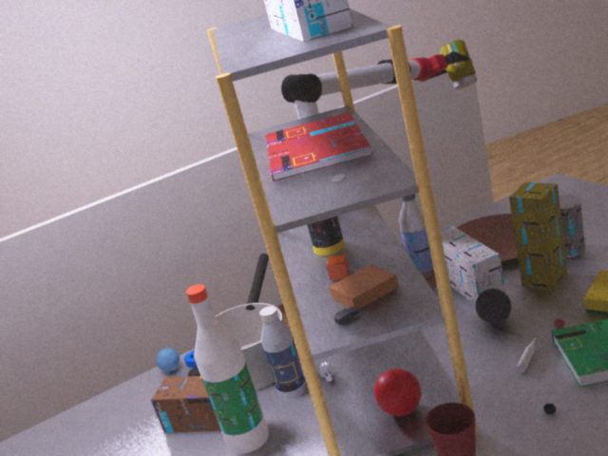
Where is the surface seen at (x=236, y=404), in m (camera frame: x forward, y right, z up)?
(1.169, -0.110, -0.287)

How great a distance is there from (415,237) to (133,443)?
0.705m

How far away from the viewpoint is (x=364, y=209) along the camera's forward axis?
145.5 cm

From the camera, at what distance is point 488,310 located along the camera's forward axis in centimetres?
133.4

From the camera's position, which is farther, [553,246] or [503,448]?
[553,246]

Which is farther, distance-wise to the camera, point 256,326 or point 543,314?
point 256,326

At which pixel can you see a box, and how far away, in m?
(539,235), 1.379 m

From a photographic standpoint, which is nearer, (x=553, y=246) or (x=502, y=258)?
(x=553, y=246)

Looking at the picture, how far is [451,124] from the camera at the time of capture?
6.844 feet

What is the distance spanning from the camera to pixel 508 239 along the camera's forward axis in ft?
5.384

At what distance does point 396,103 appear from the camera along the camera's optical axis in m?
1.980

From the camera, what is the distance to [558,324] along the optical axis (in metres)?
1.306

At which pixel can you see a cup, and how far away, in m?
[452, 424], 1.084 m

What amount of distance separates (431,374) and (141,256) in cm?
81.9

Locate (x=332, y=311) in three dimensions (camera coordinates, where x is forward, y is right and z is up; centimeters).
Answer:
(112.4, 4.5, -13.0)

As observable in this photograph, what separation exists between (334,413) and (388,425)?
0.103 metres

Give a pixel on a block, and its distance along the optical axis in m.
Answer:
[337,267], 1.200 m

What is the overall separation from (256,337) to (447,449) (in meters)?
0.571

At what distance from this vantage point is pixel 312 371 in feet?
3.368

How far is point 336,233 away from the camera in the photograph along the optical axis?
1.300 m
